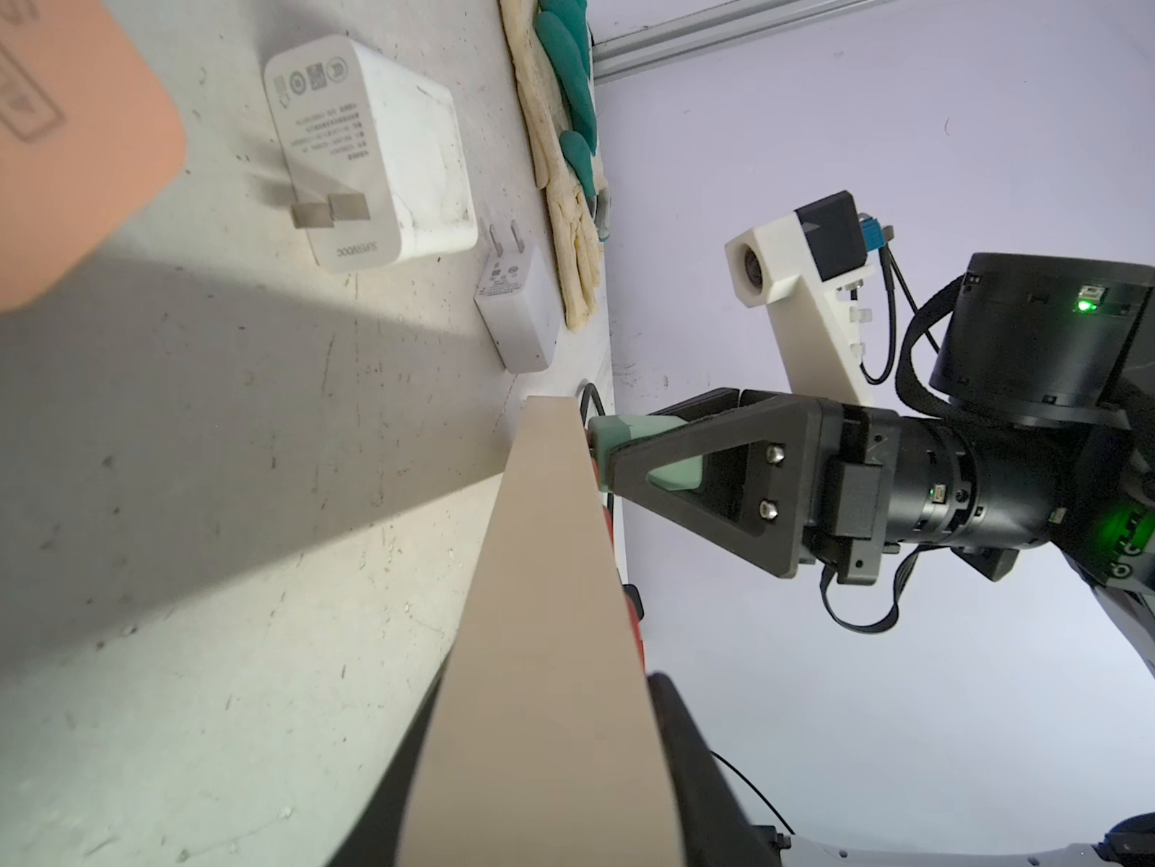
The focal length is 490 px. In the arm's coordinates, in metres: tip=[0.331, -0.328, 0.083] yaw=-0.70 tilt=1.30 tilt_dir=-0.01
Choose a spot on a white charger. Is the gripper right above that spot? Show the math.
White charger: pixel (515, 296)
Where the gripper would land: (278, 669)
Gap right in the picture ~ 0.095 m
Gap up in the picture ~ 0.131 m
Picture right, in the arm's axes = (cos(yaw), sin(yaw)) = (cos(-0.70), sin(-0.70)) = (0.765, -0.644)
Picture up, in the arm's axes = (-sin(yaw), cos(yaw)) = (0.644, 0.765)
Move = gap right * picture right + gap up * picture up = 0.095 * (0.765, -0.644) + 0.131 * (0.644, 0.765) = (0.157, 0.039) m
Goal = tip + move = (0.331, -0.328) + (0.157, 0.039) = (0.488, -0.289) m
Length of the move = sqrt(0.157**2 + 0.039**2) = 0.162 m
Lined up (within 0.02 m)? 0.162 >= 0.02, so no
